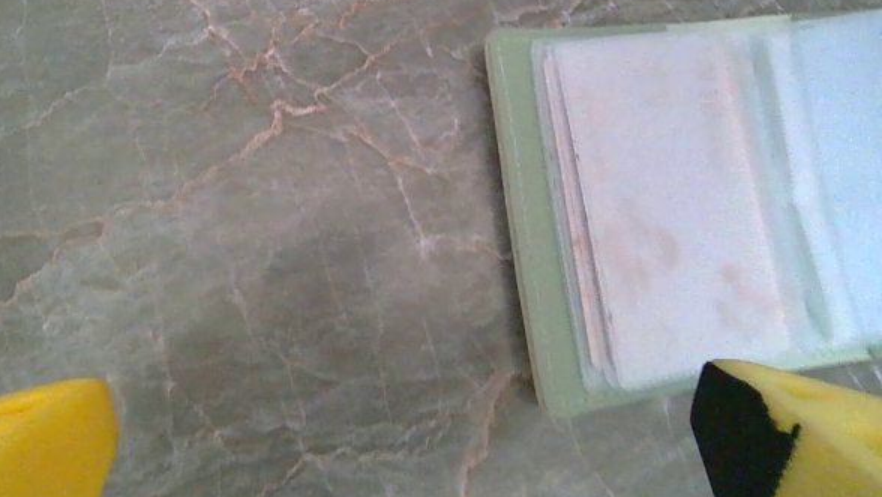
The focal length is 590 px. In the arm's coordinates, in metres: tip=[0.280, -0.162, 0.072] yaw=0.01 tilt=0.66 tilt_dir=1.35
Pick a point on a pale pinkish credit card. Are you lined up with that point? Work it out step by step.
Pale pinkish credit card: at (665, 218)
Going straight down, the gripper lands at: (364, 350)
Gap right in the picture ≈ 0.082 m
Gap up in the picture ≈ 0.033 m
Picture right, in the arm's axes = (cos(yaw), sin(yaw)) = (cos(0.01), sin(0.01)) = (1.000, 0.010)
Picture up, in the arm's axes = (-sin(yaw), cos(yaw)) = (-0.010, 1.000)
Move = gap right * picture right + gap up * picture up = 0.082 * (1.000, 0.010) + 0.033 * (-0.010, 1.000) = (0.082, 0.034) m
Target = tip + move = (0.280, -0.162) + (0.082, 0.034) = (0.362, -0.128) m
Distance to move = sqrt(0.082^2 + 0.034^2) = 0.089 m
Lined up (within 0.02 m)? 0.089 >= 0.02, so no
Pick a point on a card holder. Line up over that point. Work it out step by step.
Card holder: at (519, 218)
Going straight down, the gripper lands at: (364, 350)
Gap right in the picture ≈ 0.043 m
Gap up in the picture ≈ 0.034 m
Picture right, in the arm's axes = (cos(yaw), sin(yaw)) = (cos(0.01), sin(0.01)) = (1.000, 0.010)
Picture up, in the arm's axes = (-sin(yaw), cos(yaw)) = (-0.010, 1.000)
Move = gap right * picture right + gap up * picture up = 0.043 * (1.000, 0.010) + 0.034 * (-0.010, 1.000) = (0.043, 0.034) m
Target = tip + move = (0.280, -0.162) + (0.043, 0.034) = (0.323, -0.128) m
Distance to move = sqrt(0.043^2 + 0.034^2) = 0.055 m
Already lined up (within 0.02 m)? 0.055 >= 0.02, so no
